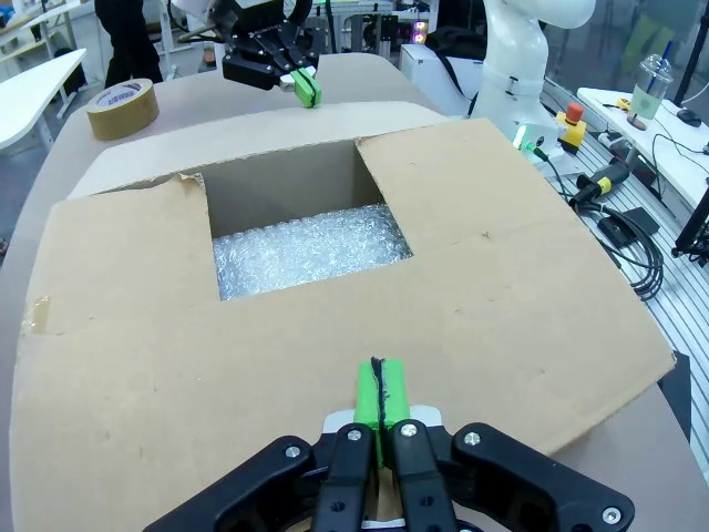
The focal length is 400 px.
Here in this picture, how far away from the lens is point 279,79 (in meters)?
0.371

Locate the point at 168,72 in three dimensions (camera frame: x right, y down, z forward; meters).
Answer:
(-1.476, -1.595, 2.723)

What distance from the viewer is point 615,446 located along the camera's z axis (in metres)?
0.237

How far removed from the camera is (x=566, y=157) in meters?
0.716

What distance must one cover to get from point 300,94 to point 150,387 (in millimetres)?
318

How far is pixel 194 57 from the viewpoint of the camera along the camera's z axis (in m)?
2.937

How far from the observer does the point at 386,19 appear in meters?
1.774

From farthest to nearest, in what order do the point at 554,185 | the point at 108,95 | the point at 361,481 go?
the point at 554,185 > the point at 108,95 > the point at 361,481

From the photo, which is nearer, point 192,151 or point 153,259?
point 153,259

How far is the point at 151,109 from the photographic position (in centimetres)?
50.2

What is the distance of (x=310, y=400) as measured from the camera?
157 mm

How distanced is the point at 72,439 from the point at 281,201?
236 millimetres

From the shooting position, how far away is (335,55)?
67.4 centimetres

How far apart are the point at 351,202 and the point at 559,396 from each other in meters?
0.234

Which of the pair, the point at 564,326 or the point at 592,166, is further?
the point at 592,166

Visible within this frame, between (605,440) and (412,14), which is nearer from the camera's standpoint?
(605,440)

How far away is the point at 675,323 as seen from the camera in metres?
0.481

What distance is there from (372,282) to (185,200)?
0.461ft

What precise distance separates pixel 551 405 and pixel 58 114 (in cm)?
335.6

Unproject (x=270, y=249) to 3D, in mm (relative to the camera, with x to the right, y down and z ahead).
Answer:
(-51, -13, 247)

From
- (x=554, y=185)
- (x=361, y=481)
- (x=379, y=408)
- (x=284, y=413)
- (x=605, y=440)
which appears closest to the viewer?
(x=361, y=481)

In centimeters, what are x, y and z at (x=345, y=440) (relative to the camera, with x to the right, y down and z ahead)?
(-0.2, 4.4, 9.8)

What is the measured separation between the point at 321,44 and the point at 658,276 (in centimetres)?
58.9
